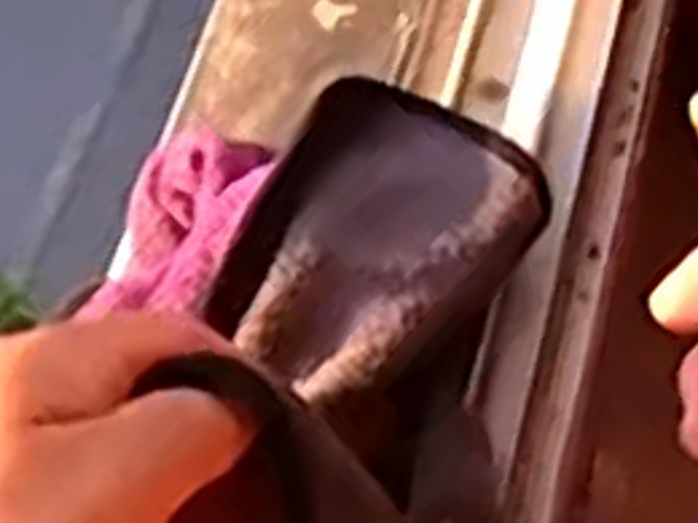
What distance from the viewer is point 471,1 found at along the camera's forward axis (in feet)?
1.792

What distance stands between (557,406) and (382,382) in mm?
66

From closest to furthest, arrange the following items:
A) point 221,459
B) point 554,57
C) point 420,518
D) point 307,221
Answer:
point 221,459 → point 420,518 → point 307,221 → point 554,57

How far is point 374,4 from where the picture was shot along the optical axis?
0.538 m

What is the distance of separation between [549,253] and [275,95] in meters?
0.106

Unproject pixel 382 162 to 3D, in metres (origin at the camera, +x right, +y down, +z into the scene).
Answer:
(0.009, -0.027, 0.458)

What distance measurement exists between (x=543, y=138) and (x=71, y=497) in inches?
9.20

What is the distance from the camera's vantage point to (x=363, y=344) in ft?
1.376

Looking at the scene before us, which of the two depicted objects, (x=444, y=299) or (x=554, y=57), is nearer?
(x=444, y=299)

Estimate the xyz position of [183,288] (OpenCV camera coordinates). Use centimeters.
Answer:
(-4.2, 0.7, 43.3)

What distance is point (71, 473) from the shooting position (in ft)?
1.049

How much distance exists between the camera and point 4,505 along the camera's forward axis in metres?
0.309

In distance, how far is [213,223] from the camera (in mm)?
442

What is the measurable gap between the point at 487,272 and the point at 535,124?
85mm

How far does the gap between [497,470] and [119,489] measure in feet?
0.425

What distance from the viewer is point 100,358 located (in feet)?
1.155

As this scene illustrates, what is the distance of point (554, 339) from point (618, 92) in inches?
3.69

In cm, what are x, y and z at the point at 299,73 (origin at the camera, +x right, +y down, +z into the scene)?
(-1.5, -5.9, 52.3)

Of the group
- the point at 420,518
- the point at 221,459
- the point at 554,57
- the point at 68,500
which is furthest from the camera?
the point at 554,57

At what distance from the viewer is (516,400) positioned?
1.456ft

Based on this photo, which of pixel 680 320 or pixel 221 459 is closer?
pixel 221 459

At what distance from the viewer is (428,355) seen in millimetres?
426
